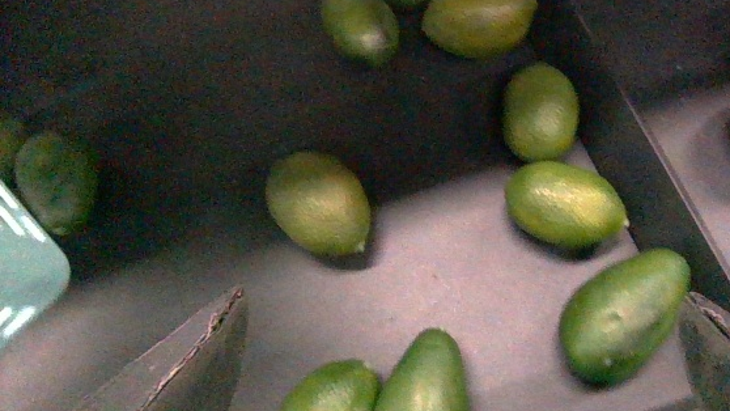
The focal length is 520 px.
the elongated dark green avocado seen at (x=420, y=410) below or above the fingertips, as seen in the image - below
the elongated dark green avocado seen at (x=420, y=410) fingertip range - 215 mm
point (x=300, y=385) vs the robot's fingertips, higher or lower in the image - lower
